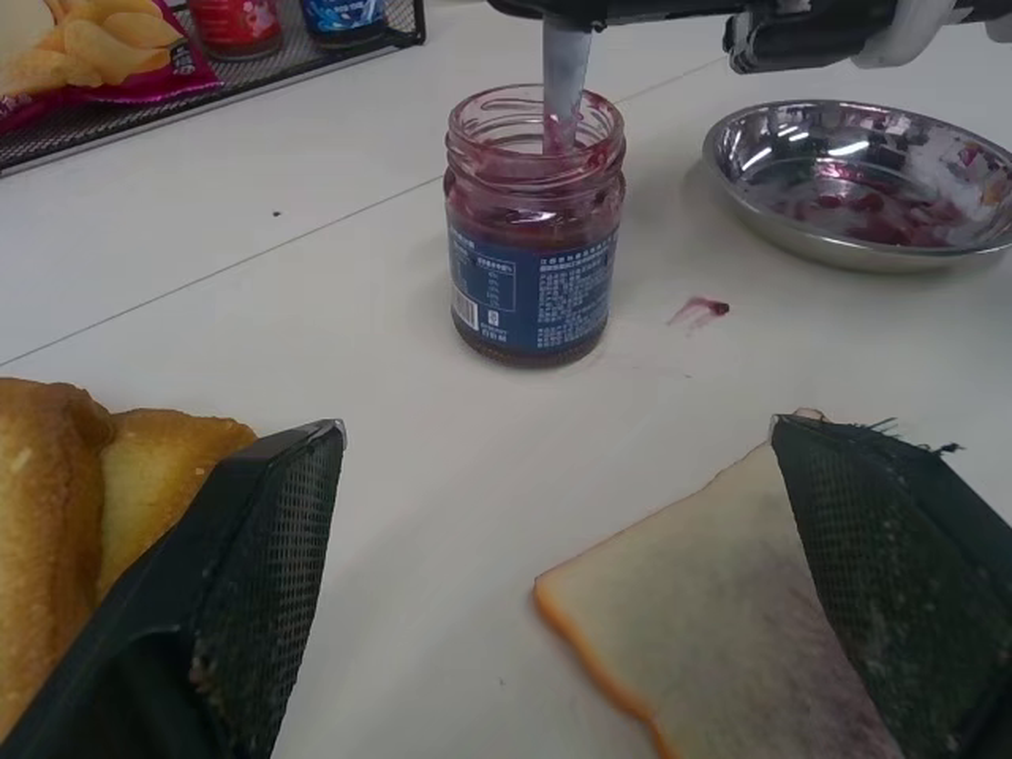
The distance separating the spoon seen at column 562, row 76 and the metal dish seen at column 860, row 160 is roughly 20 cm.
Tip to tip, the jam seen at column 533, row 203 measures about 9 cm.
To fit around the jam seen at column 533, row 203, the fingers should spread 5 cm.
Comparing the spoon seen at column 562, row 76 and the metal dish seen at column 860, row 160, the more distant object is the metal dish.
